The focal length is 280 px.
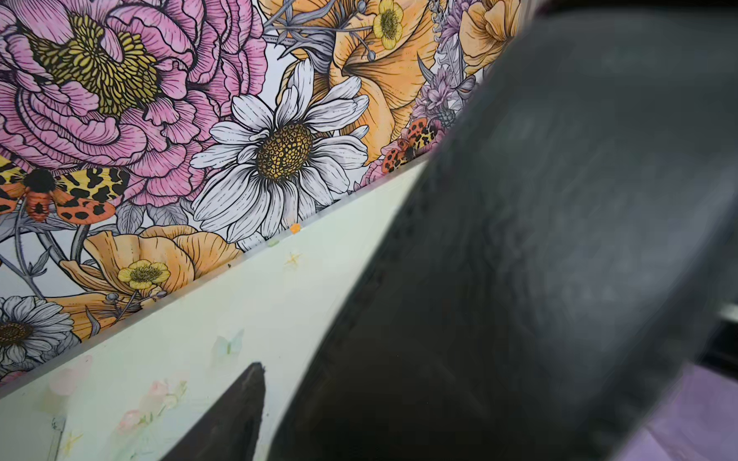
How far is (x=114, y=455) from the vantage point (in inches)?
12.75

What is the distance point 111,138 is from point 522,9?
75.7 cm

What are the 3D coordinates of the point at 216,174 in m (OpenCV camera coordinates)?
(-0.229, -0.080, 0.417)

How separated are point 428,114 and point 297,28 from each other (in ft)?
1.030

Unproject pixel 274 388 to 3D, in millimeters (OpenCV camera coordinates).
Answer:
(-116, 180, 348)

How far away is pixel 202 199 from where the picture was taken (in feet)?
1.397

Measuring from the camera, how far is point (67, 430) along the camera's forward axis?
0.346 metres

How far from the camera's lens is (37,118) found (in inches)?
11.32

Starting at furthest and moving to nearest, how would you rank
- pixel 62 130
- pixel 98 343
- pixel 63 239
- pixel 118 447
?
pixel 98 343 > pixel 63 239 > pixel 118 447 > pixel 62 130

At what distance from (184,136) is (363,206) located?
11.76 inches

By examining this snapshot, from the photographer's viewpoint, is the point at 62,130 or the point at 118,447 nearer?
the point at 62,130

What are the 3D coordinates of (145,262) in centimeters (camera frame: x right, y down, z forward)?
(-34.6, 4.6, 43.0)

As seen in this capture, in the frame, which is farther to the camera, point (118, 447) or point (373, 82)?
point (373, 82)

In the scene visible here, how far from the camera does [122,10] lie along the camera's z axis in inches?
11.03

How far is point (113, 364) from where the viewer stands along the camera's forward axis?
39.1 cm

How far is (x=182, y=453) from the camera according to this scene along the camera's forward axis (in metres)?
0.059

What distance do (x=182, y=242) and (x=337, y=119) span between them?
12.42 inches

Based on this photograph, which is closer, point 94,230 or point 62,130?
point 62,130

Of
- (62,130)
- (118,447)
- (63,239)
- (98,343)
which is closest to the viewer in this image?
(62,130)

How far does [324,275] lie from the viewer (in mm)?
447

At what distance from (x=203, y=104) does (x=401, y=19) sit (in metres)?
0.330

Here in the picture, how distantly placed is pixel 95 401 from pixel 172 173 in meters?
0.293

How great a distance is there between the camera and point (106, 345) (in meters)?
0.407
